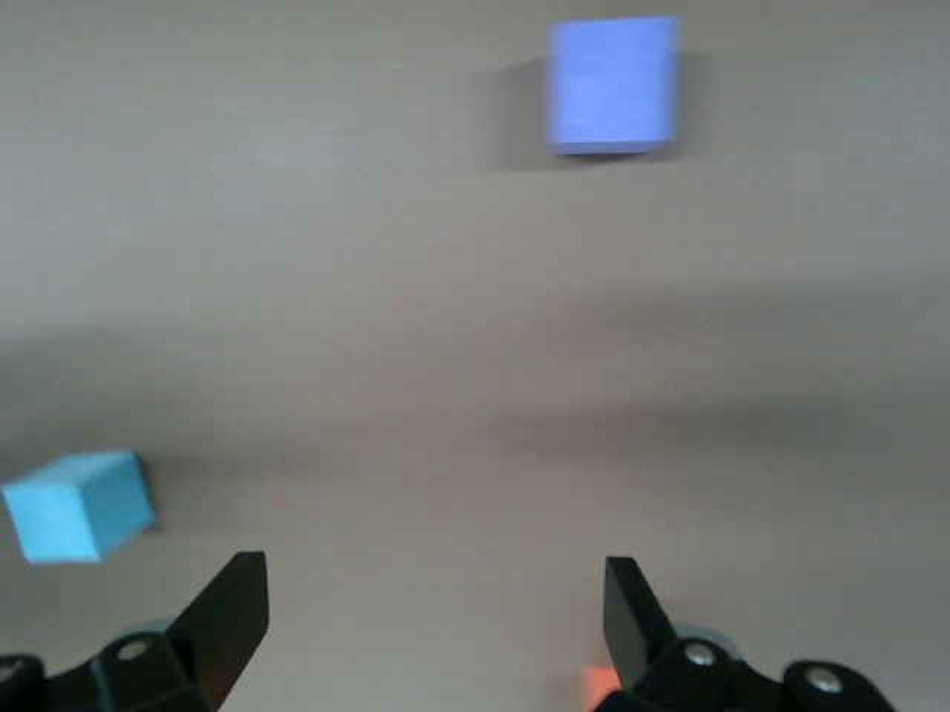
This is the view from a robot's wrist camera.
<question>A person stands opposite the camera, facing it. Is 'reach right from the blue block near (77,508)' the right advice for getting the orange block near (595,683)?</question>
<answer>no</answer>
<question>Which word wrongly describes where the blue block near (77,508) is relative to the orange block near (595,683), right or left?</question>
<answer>right</answer>
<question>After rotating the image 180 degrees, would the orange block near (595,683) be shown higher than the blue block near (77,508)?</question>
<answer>yes</answer>
